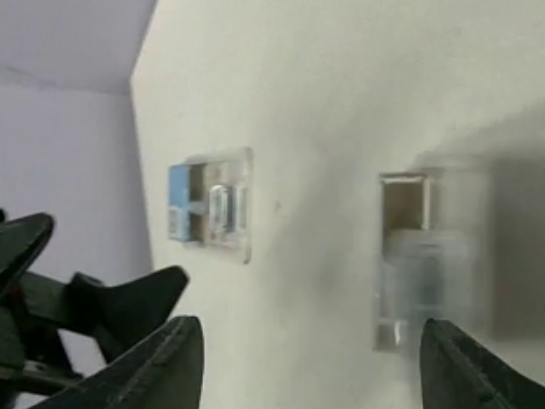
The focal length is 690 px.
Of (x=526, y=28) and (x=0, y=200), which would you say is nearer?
(x=526, y=28)

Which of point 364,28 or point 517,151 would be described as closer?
point 517,151

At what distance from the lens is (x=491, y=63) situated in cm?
32.4

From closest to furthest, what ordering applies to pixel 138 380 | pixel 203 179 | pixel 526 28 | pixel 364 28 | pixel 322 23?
pixel 138 380, pixel 526 28, pixel 364 28, pixel 322 23, pixel 203 179

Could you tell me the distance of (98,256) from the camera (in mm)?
950

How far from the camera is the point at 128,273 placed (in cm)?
95.5

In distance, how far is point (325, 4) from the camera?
48.3cm

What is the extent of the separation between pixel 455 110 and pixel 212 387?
1.478 ft

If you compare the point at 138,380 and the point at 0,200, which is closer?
the point at 138,380

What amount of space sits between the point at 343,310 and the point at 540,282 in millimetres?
178

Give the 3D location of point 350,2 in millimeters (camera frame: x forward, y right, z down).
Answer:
(451, 51, -131)

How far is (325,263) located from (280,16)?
0.676 ft

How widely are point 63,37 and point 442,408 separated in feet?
3.031

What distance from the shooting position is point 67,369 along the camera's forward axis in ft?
1.290

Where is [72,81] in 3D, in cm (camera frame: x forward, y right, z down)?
(103.7, -29.2, -18.0)

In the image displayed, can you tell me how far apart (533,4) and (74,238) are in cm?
76.5

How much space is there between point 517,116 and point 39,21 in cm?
75.9

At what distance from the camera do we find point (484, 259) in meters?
0.325

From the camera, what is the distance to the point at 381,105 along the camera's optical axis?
41.3 cm

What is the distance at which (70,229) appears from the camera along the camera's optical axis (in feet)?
3.124

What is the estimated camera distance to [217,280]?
68.6 centimetres

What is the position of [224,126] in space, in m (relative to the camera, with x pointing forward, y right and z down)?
(0.673, -0.045, -0.074)

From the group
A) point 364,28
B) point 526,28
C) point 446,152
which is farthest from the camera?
point 364,28
